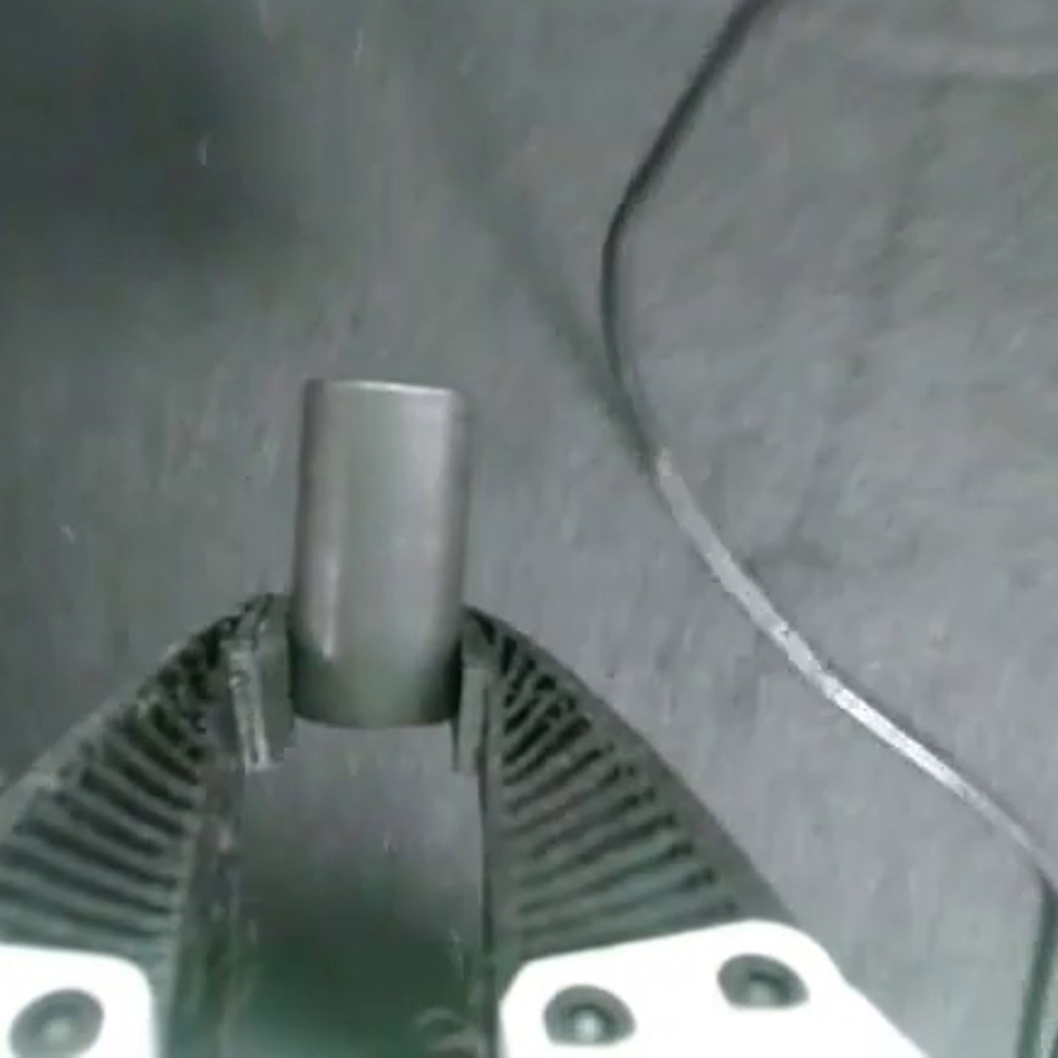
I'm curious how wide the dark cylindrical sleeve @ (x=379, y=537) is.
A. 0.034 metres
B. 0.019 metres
B. 0.019 metres
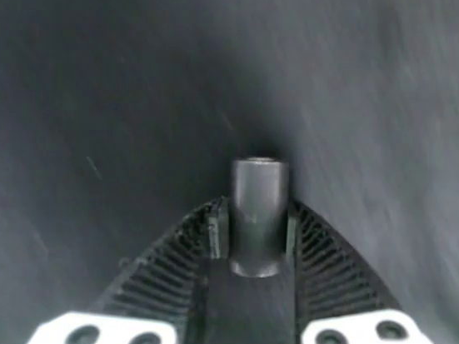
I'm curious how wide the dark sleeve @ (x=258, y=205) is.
0.018 metres.
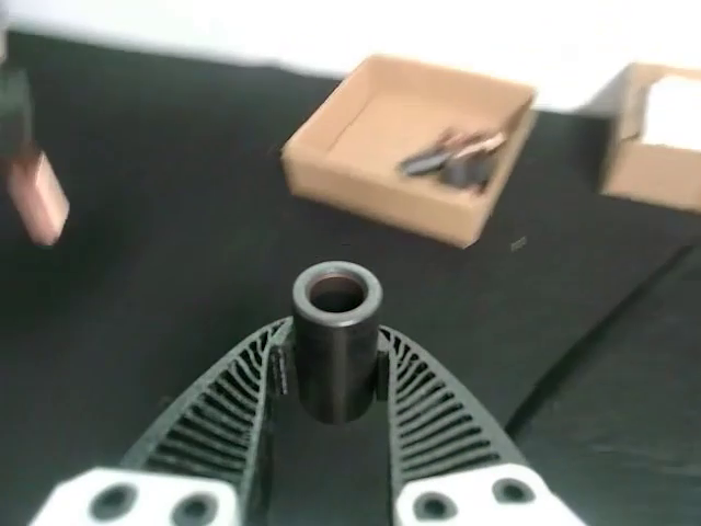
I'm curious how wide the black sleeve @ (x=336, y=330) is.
0.019 metres.
